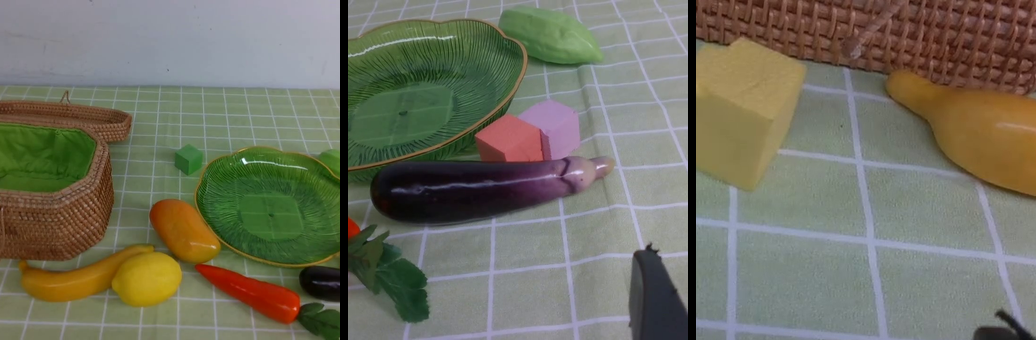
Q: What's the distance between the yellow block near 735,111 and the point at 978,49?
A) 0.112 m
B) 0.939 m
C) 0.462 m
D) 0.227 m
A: A)
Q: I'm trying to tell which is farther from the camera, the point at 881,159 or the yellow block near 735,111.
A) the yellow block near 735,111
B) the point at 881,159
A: B)
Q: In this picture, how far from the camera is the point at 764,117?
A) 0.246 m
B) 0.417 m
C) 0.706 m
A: A)
